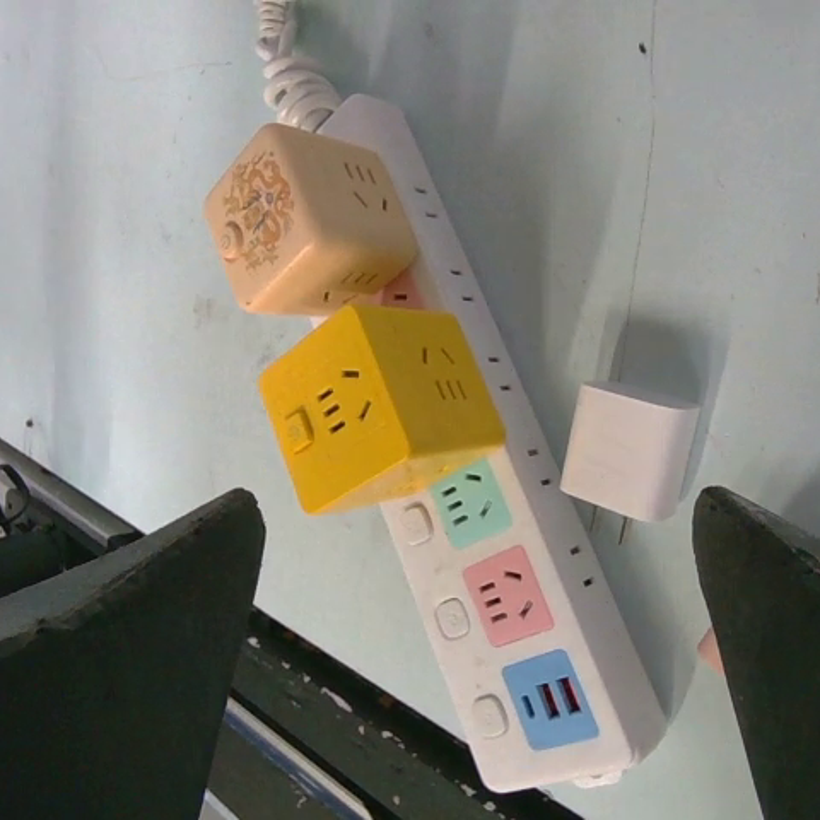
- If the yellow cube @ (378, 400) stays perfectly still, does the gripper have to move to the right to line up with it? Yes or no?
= No
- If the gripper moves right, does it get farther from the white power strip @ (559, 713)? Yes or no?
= No
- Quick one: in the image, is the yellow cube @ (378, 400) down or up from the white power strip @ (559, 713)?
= up
